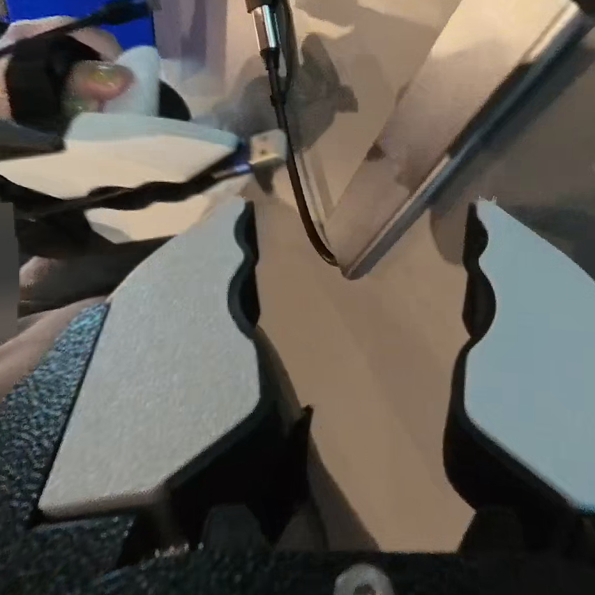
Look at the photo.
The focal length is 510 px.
| less depth (the spot at pixel column 373, row 39 vs the spot at pixel column 529, row 481) | The spot at pixel column 529, row 481. |
| distance camera to the spot at pixel column 532, row 64 | 10.3 cm. |
| depth to the spot at pixel column 117, row 347 | 8.8 cm. |
| measured depth of the spot at pixel column 170, row 410 | 7.7 cm. |
